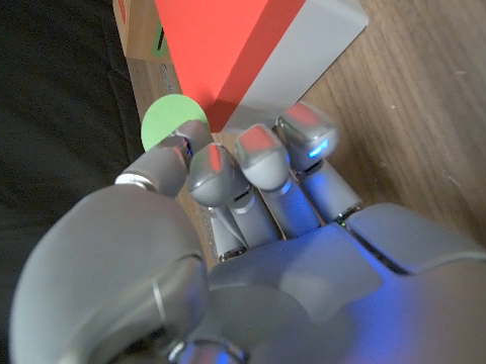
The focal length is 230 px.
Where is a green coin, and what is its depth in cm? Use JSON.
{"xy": [174, 109], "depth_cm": 12.6}
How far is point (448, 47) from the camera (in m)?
0.12
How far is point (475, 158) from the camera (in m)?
0.11
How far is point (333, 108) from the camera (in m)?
0.17
